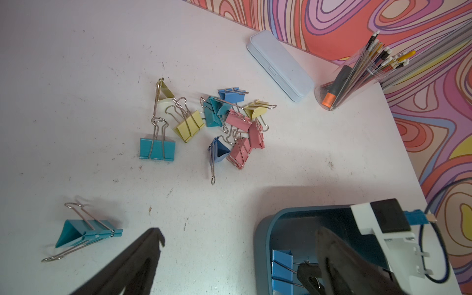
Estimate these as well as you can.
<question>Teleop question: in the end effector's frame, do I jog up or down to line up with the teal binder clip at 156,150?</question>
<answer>down</answer>
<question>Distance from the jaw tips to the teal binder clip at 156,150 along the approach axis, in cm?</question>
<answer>16.9 cm</answer>
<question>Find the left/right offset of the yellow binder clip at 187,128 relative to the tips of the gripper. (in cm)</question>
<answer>8.6 cm to the left</answer>
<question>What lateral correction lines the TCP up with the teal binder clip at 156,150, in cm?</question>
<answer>12.8 cm to the left</answer>
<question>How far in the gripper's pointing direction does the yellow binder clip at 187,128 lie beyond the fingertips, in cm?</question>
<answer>21.1 cm</answer>
